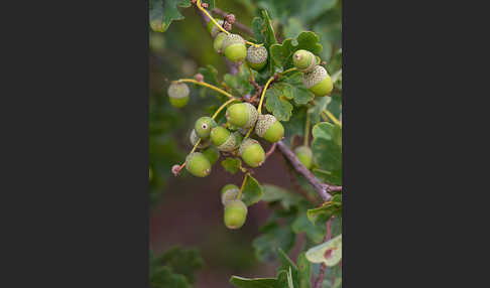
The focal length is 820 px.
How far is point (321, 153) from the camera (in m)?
0.629
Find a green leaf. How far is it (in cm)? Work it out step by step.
Location: (328, 152)
Endpoints: (325, 122), (332, 183)
Apparent size = sqrt((332 - 325)**2 + (183 - 122)**2) = 61 px
Physical size ~ 4.7 cm
Distance = focal length * physical size / apparent size = 820 * 4.7 / 61 = 63.2 cm
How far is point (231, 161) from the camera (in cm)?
61.8
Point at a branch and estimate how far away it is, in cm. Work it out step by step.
Location: (308, 173)
Endpoints: (277, 143), (331, 196)
Apparent size = sqrt((331 - 277)**2 + (196 - 143)**2) = 76 px
Physical size ~ 5.8 cm
Distance = focal length * physical size / apparent size = 820 * 5.8 / 76 = 62.6 cm
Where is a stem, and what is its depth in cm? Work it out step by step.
Location: (205, 85)
Endpoints: (174, 81), (232, 95)
Apparent size = sqrt((232 - 174)**2 + (95 - 81)**2) = 60 px
Physical size ~ 4.5 cm
Distance = focal length * physical size / apparent size = 820 * 4.5 / 60 = 61.5 cm
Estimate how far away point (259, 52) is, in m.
0.588
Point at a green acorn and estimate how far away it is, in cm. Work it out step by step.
Location: (242, 115)
Endpoints: (226, 114), (257, 116)
Apparent size = sqrt((257 - 226)**2 + (116 - 114)**2) = 31 px
Physical size ~ 2.1 cm
Distance = focal length * physical size / apparent size = 820 * 2.1 / 31 = 55.5 cm
